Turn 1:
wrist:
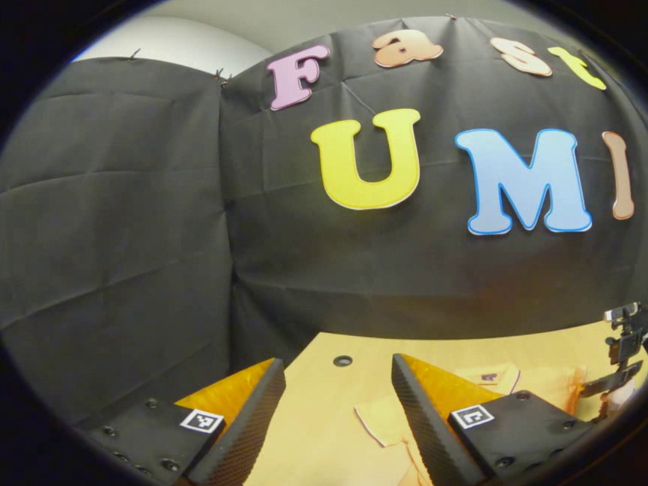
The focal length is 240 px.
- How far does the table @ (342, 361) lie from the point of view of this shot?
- About 625 millimetres
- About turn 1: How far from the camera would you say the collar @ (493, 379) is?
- About 378 millimetres
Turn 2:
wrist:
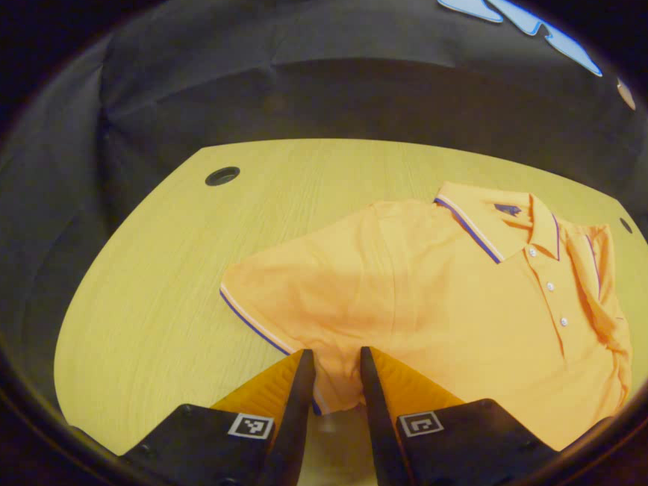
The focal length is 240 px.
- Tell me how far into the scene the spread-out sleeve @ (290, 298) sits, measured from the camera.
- About 161 millimetres
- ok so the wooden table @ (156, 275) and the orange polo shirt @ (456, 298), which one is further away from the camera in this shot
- The wooden table
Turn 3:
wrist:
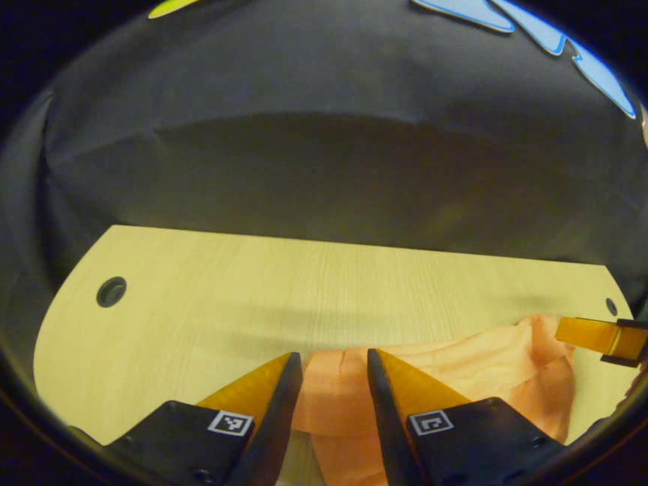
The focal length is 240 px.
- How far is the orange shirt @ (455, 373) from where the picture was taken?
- About 162 millimetres
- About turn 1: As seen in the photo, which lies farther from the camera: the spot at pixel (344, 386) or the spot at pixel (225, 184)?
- The spot at pixel (225, 184)
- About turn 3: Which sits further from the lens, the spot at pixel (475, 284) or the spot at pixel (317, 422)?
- The spot at pixel (475, 284)
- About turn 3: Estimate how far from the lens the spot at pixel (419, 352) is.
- About 184 millimetres
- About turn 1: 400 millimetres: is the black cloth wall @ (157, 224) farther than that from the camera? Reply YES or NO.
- YES
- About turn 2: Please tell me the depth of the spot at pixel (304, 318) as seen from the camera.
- About 155 millimetres
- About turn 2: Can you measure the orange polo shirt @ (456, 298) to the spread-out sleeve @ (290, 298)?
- About 125 millimetres
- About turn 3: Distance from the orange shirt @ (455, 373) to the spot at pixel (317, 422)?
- About 131 millimetres
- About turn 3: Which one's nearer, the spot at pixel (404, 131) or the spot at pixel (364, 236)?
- The spot at pixel (404, 131)
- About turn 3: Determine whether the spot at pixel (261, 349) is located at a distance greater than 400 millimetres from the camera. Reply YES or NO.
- NO
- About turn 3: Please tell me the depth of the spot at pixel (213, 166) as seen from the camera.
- About 263 millimetres
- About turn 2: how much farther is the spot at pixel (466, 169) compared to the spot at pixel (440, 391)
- About 238 millimetres
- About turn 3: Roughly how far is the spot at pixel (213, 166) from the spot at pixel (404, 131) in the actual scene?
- About 229 millimetres
